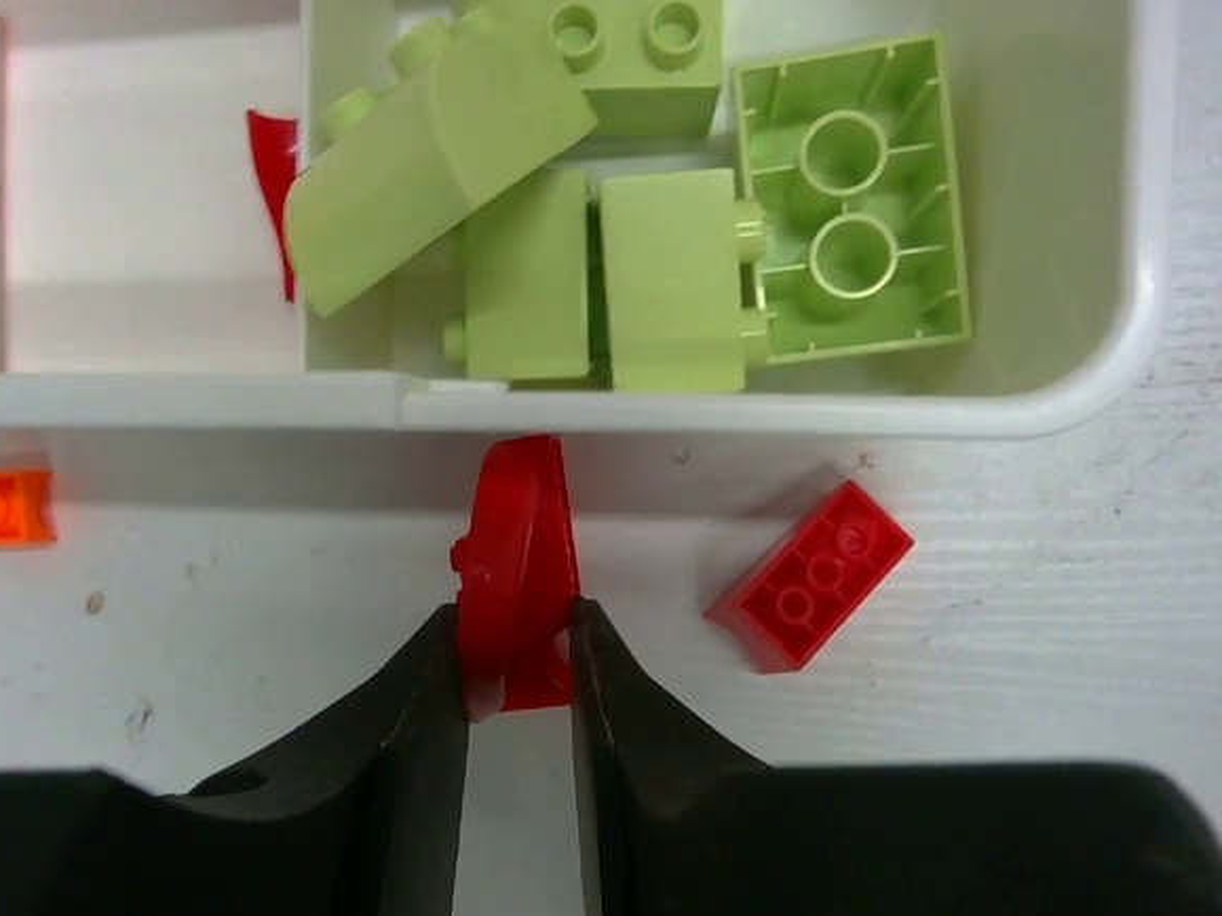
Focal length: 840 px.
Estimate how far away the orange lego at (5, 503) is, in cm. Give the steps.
True size: about 1.6 cm
Edges: (3, 471), (9, 545)
Size in pixels = sqrt((9 - 3)^2 + (545 - 471)^2) = 74 px
Depth = focal length * true size / size in pixels = 840 * 1.6 / 74 = 18.2 cm
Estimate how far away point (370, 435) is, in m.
0.167
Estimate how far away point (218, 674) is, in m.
0.175
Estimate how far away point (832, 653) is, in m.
0.154
